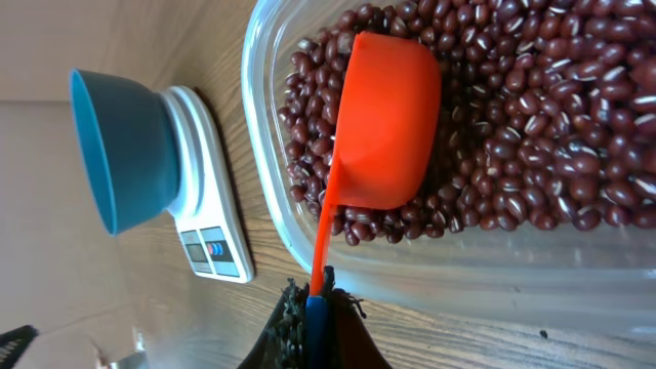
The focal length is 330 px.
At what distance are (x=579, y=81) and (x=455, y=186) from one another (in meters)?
0.048

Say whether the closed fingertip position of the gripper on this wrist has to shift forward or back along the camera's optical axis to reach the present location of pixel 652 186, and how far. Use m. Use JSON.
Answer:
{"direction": "back", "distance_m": 0.019}

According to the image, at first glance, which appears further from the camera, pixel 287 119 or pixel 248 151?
pixel 248 151

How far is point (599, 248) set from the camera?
0.121 m

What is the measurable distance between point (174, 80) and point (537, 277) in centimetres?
42.4

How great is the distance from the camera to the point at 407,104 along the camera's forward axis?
3.86 inches

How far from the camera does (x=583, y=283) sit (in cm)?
12.7

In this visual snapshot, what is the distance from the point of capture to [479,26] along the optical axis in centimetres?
11.7

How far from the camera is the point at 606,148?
0.288 feet

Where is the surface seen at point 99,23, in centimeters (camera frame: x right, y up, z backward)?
(-40.3, 28.7, -58.9)

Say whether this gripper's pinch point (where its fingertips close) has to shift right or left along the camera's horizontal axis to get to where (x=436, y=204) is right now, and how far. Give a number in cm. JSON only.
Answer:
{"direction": "right", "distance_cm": 4.2}

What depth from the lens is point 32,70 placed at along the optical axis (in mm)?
703

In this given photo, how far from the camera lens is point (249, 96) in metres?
0.141

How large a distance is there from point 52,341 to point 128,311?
184 mm

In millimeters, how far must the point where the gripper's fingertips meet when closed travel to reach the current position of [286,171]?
67

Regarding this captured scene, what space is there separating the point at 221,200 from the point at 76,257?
895 millimetres

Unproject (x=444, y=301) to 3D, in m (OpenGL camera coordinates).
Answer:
(0.063, -0.063, -0.175)

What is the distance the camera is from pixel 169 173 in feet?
1.040

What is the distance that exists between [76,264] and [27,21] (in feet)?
2.217

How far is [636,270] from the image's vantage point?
115 millimetres

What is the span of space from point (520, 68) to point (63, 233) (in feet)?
3.792

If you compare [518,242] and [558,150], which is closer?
[558,150]

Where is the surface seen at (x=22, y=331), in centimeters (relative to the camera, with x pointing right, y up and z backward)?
(-33.0, -16.2, -36.0)

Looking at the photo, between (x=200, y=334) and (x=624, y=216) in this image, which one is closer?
(x=624, y=216)

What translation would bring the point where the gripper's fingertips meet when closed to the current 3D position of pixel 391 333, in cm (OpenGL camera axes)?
(4.1, -6.0, -11.3)

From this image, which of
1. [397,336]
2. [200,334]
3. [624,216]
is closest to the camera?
[624,216]

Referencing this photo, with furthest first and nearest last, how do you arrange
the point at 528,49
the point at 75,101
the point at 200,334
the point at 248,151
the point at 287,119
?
the point at 200,334
the point at 75,101
the point at 248,151
the point at 287,119
the point at 528,49
